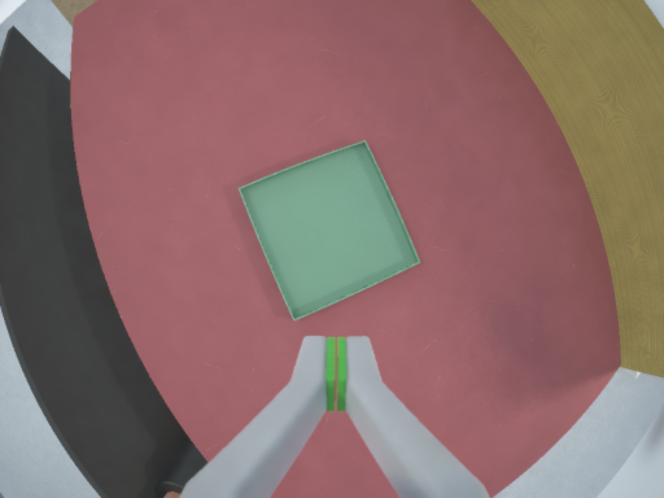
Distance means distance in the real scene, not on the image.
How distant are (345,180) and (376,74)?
213mm

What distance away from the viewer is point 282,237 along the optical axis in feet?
1.295

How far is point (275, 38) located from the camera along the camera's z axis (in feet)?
1.366

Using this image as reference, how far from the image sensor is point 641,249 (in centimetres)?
38.1

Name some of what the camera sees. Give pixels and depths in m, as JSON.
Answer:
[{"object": "tray", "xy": [328, 228], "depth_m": 0.404}]

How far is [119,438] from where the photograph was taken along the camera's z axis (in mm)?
339

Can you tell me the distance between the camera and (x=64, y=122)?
1.653 ft

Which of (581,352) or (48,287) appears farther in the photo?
(581,352)

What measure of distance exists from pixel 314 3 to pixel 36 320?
773mm

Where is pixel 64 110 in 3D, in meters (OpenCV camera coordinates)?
(-0.774, -0.399, 0.507)

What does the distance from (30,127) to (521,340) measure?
114.0 centimetres

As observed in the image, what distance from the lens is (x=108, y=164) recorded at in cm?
36.8

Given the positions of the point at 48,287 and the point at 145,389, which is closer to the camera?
the point at 48,287

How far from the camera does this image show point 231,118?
39.9 cm

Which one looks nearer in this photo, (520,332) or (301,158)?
(301,158)

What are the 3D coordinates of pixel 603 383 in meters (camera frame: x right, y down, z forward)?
(0.742, 0.367, 0.475)

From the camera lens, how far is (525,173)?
46.2cm

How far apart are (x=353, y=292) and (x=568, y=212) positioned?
50.8 centimetres
